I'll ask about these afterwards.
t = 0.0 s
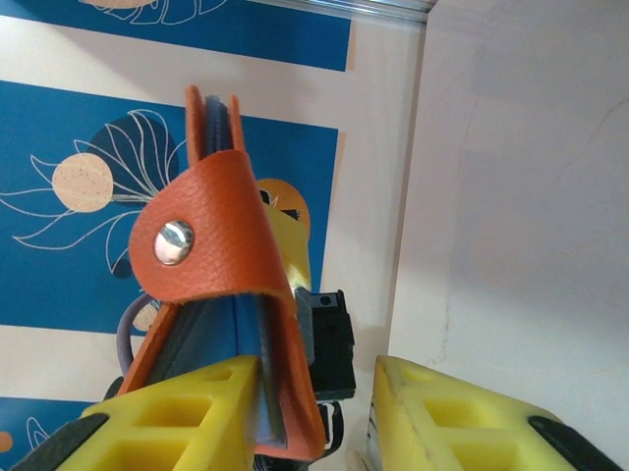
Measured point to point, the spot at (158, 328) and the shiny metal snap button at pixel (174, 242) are 2.3 centimetres apart.
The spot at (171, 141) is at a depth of 67.9 centimetres.
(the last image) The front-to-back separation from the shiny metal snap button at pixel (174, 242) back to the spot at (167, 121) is 59.5 centimetres.
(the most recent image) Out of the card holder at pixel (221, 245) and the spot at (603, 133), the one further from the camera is the spot at (603, 133).
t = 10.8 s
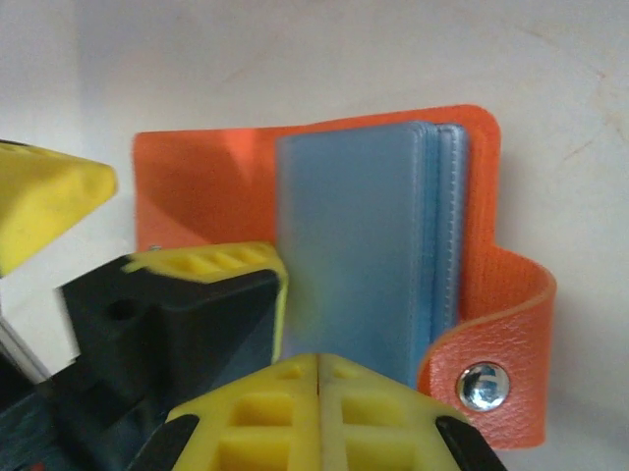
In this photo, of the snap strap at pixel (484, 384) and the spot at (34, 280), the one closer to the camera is the snap strap at pixel (484, 384).
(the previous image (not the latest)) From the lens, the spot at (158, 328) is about 9.2 centimetres away.
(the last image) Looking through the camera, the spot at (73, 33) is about 24.9 centimetres away.
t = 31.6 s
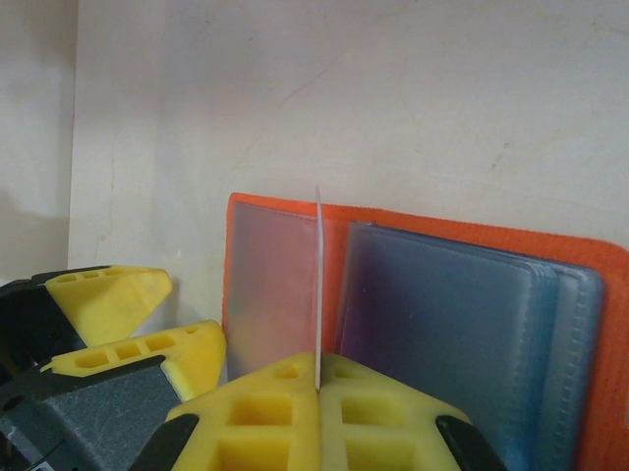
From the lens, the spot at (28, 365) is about 17.5 centimetres away.
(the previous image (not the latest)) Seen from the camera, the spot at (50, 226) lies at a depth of 16.7 centimetres.
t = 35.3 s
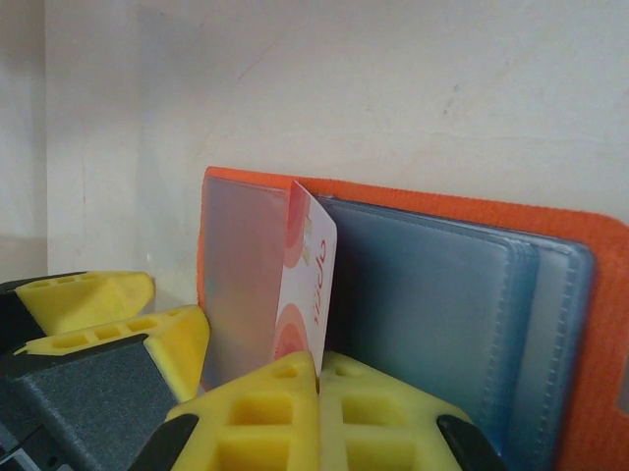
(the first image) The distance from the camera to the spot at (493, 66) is 44.5 centimetres.
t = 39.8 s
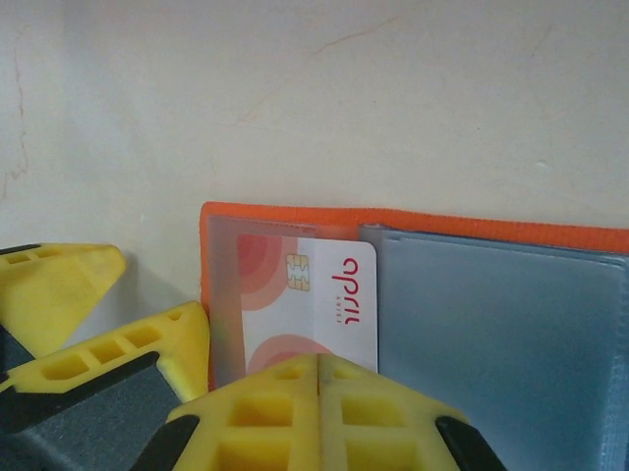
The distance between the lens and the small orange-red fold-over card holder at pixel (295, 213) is 13.1 centimetres.
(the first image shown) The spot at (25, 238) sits 65.6 centimetres from the camera.
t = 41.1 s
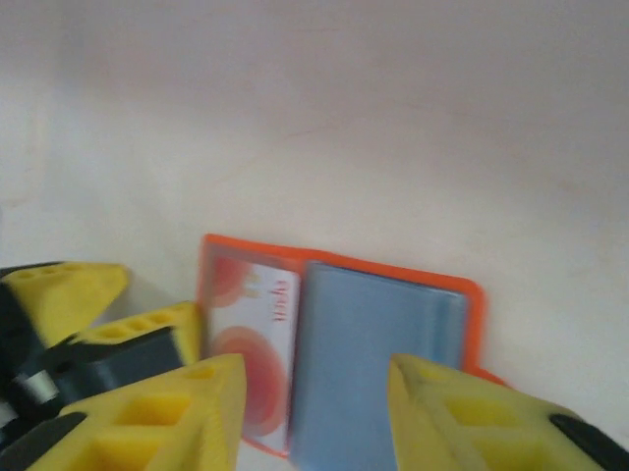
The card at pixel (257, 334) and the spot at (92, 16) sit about 25.1 centimetres from each other.
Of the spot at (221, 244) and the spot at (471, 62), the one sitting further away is the spot at (221, 244).
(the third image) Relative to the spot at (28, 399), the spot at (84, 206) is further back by 33.4 centimetres.
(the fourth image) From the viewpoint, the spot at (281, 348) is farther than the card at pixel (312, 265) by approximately 2.3 centimetres.
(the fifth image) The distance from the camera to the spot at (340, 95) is 11.7 centimetres.
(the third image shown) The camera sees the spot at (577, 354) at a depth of 7.4 centimetres.
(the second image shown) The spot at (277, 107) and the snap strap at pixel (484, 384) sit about 10.9 centimetres from each other.
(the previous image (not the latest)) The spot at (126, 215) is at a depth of 20.4 centimetres.
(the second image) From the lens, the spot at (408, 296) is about 9.4 centimetres away.
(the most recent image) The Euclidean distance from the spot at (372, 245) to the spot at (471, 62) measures 7.9 centimetres.
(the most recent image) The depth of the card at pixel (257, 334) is 18.2 centimetres.
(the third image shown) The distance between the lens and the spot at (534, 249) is 8.7 centimetres.
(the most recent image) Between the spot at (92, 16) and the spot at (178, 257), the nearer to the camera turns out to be the spot at (178, 257).
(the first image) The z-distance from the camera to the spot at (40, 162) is 65.4 centimetres.
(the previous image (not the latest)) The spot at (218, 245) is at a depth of 15.0 centimetres.
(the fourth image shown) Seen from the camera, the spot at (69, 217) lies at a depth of 40.0 centimetres.
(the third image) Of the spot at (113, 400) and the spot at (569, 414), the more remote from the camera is the spot at (113, 400).
